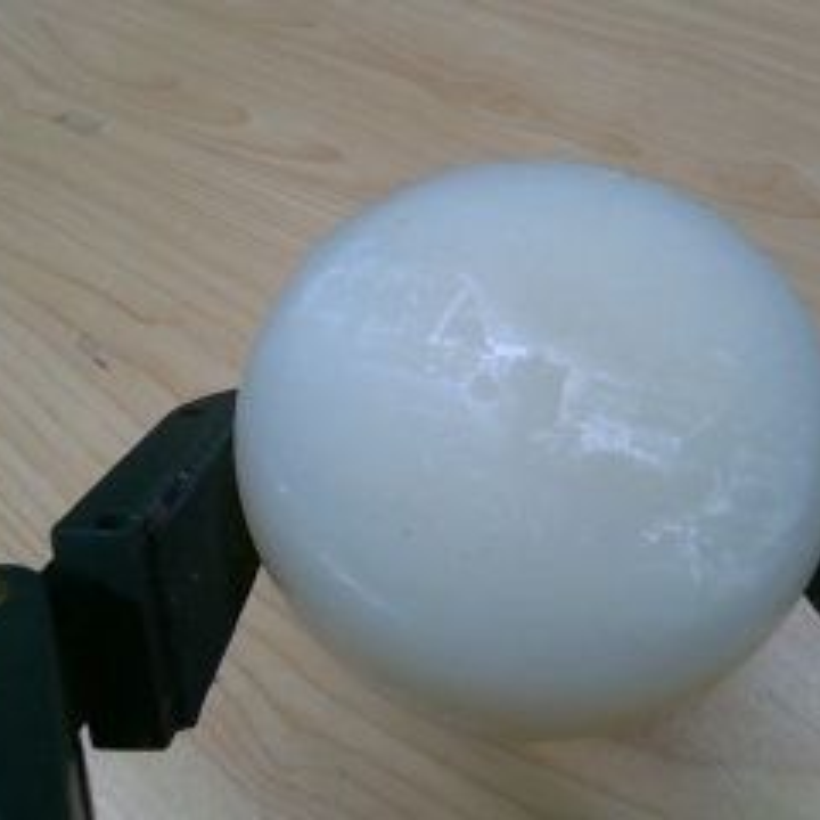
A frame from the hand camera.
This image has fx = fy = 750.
The span of the white ball from edge to edge is 0.06 m.
The camera's distance to the white ball comes out to 0.07 m.
